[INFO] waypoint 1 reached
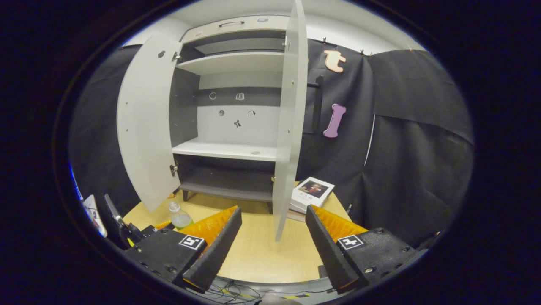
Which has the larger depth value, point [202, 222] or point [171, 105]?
Point [171, 105] is further away.

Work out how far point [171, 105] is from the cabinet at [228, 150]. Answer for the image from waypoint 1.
353 mm or so.

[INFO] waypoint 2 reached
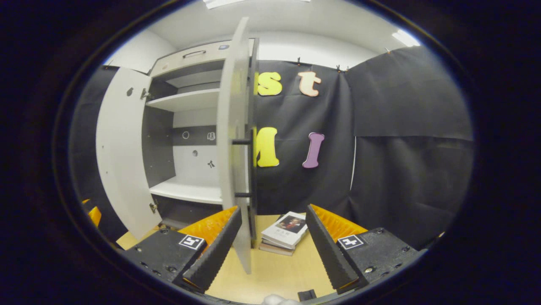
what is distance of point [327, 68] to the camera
Roughly 849 mm from the viewpoint.

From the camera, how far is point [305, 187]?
981 mm from the camera.

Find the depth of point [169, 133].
Roughly 587 mm.

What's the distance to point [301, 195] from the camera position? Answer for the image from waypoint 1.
623 mm, roughly.

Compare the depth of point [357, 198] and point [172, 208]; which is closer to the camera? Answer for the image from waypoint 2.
Point [172, 208], by the look of it.

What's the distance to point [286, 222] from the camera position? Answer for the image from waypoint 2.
611 mm or so.

